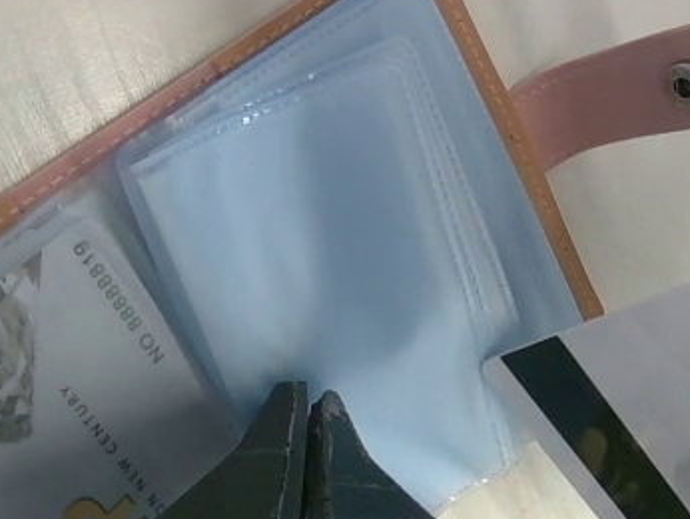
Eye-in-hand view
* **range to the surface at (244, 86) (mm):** 140
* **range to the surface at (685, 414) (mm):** 142
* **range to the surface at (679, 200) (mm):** 219
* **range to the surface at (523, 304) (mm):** 176
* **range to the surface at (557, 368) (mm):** 146
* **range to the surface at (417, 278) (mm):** 158
